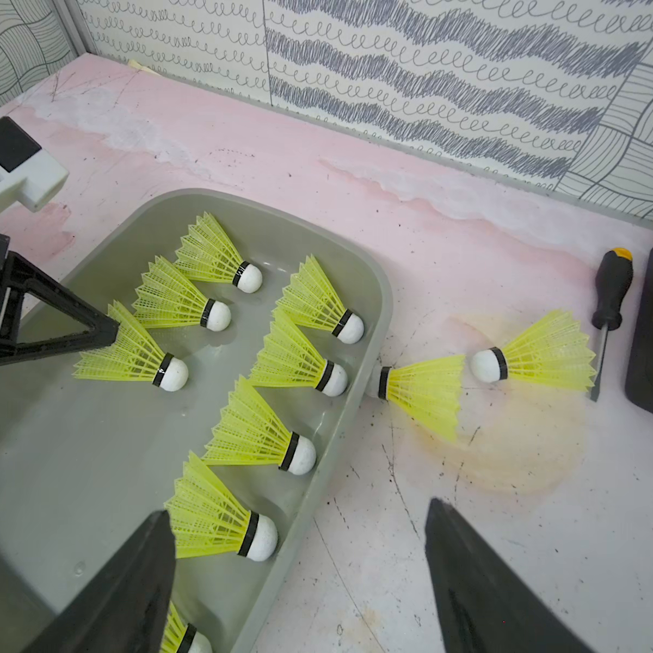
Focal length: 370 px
**Question:** Would shifting the shuttlecock seen at (x=133, y=359) a little to the left in the picture bring it closer to the screwdriver seen at (x=615, y=266) there? Return JSON.
**Answer:** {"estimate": "no"}

**Question:** For a person standing opposite the camera and facing it, which side of the shuttlecock seen at (x=133, y=359) is the screwdriver seen at (x=615, y=266) on from their point of view, right or left? Return JSON.
**Answer:** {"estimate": "left"}

